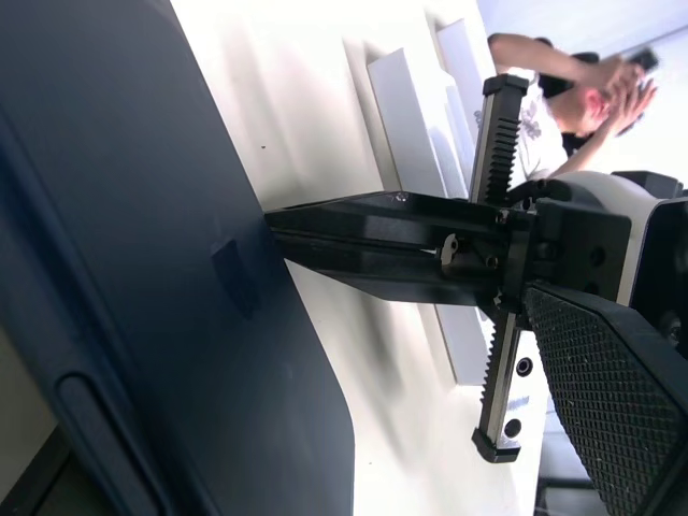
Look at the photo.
Quick sanity check: the phone at <139, 247> more than 2 cm out from the camera? Yes or no? Answer: yes
What is the direct line distance between the phone at <139, 247> and the surface at <275, 131>? Use cm. Answer: 9.4 cm
Guess how far the surface at <312, 106> is from the lens. Use cm. Answer: 16.5 cm
For this image, determine the depth of the surface at <635, 223>. Use cm. Answer: 10.1 cm
